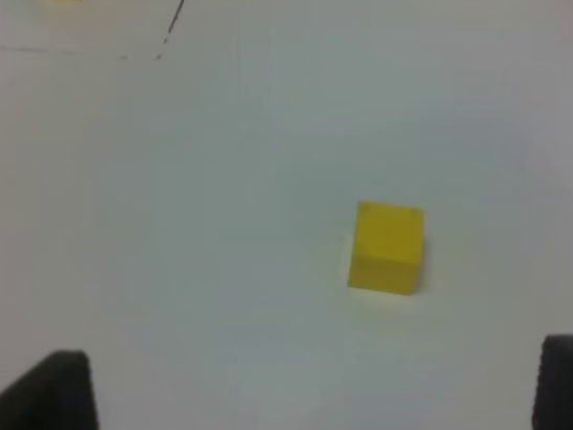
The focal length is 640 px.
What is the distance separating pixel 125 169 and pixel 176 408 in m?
0.182

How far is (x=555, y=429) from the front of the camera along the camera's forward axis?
0.119m

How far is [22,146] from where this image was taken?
469 mm

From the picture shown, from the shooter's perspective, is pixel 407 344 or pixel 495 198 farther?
pixel 495 198

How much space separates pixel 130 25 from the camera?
56.0 cm

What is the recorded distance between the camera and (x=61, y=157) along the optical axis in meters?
0.463

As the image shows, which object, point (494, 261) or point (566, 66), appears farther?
point (566, 66)

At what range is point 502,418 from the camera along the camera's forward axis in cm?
35.2

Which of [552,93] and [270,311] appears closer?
[270,311]

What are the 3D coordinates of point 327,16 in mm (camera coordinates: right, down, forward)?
(37, -178, 577)

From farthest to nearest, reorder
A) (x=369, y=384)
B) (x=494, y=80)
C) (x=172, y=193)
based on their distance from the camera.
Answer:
(x=494, y=80) > (x=172, y=193) > (x=369, y=384)

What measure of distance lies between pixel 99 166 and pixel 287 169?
134mm

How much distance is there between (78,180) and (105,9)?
7.90 inches

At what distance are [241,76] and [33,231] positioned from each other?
20.6cm

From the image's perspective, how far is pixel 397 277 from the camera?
387 millimetres

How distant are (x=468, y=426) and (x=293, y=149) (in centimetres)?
22.5

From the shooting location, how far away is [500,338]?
0.383 m

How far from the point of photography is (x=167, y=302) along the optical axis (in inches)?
15.42

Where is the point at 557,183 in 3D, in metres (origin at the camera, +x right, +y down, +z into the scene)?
(0.193, -0.022, 0.459)

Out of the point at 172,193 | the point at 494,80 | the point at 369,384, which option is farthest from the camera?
the point at 494,80

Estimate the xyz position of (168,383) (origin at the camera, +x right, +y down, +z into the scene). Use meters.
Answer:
(-0.066, 0.094, 0.360)

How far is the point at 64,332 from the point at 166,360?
63 millimetres

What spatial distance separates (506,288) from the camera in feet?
1.325
